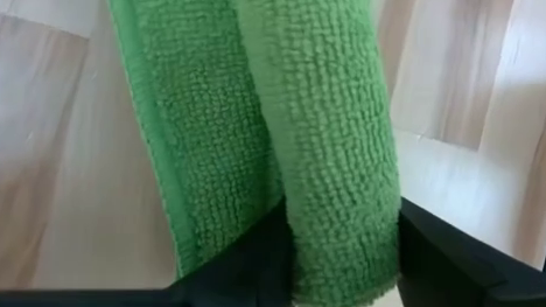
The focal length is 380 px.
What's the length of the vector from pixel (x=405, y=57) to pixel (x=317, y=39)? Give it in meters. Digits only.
0.051
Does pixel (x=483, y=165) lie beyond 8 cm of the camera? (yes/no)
Yes
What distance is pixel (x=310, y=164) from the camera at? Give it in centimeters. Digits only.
8.2
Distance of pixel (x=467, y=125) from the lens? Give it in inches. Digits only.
5.0
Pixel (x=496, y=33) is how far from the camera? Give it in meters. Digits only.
0.125
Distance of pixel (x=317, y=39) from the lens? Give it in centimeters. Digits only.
7.7
